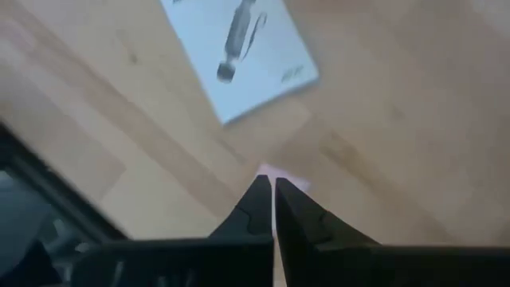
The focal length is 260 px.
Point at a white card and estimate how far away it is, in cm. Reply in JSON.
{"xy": [252, 62], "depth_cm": 19.4}
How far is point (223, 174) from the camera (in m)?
0.219
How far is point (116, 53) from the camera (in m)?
0.218
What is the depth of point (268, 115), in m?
0.212
